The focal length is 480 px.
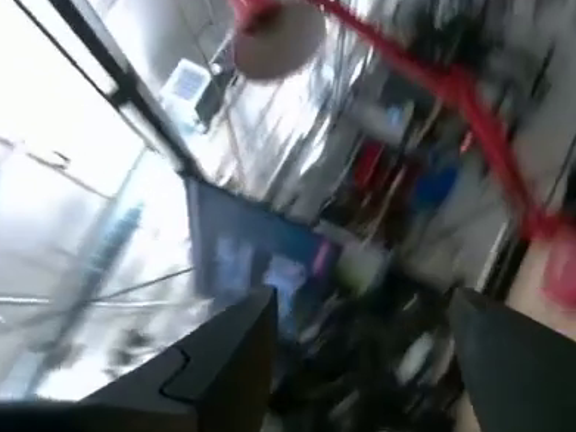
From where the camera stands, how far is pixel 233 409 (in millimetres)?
74

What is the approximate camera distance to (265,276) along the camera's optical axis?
133.8 cm

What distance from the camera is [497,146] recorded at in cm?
59.4

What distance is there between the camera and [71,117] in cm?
312.2

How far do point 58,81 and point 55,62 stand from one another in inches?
4.84

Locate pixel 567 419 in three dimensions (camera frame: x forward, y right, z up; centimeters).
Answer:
(6.2, 3.8, -2.7)

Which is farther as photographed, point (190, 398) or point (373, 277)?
point (373, 277)

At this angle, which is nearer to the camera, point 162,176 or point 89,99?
point 89,99

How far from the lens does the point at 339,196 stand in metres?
4.246

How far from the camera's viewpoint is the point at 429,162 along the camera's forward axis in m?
4.048

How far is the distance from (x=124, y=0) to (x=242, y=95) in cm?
119.9

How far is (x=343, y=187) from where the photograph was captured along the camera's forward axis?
4.238 meters

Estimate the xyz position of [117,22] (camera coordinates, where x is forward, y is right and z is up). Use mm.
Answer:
(3013, -1031, 1173)

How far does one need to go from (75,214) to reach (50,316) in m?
0.861

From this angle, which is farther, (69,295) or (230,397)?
(69,295)

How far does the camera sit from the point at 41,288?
3.664 m

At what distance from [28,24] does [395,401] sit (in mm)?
2717
